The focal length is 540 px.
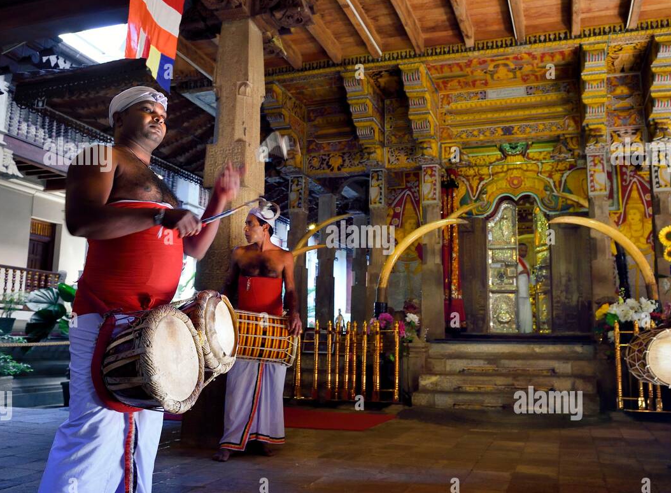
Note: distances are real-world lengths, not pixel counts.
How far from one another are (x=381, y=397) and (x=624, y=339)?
3534 millimetres

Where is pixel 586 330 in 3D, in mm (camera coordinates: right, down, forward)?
(5385, 1812, 11411)

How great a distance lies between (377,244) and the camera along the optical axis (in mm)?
11373

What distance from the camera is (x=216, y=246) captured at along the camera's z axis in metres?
5.14

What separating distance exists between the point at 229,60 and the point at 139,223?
3.91 meters

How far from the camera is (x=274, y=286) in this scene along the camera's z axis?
4922mm

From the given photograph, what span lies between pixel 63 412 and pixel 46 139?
9.27 m

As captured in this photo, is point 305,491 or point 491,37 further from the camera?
point 491,37

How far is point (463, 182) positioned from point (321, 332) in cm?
553

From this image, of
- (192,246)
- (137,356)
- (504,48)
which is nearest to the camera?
(137,356)

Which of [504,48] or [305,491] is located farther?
[504,48]

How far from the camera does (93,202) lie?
2.08 metres

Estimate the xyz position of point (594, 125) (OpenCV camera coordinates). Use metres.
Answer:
(4.72, -2.21, 9.81)

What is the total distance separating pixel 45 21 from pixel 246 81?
274 centimetres

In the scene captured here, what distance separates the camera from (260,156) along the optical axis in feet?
17.7

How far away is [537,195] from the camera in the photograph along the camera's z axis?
37.7ft

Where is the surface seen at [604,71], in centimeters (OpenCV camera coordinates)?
(455, -295, 913)

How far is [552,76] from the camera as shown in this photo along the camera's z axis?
1014 cm

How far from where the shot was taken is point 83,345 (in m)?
2.16

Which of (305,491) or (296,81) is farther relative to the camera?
(296,81)

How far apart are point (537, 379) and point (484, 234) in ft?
17.8

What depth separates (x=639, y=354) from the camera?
14.1 ft

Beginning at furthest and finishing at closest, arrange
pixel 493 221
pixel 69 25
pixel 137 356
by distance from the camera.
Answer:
pixel 493 221
pixel 69 25
pixel 137 356
